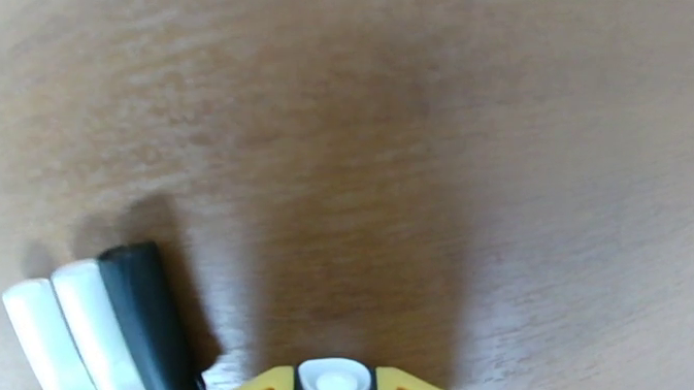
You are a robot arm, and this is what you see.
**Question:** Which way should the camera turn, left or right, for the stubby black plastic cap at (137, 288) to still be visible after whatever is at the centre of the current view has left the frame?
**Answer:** left

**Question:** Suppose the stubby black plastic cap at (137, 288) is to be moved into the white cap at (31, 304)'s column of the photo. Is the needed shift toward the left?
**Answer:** yes

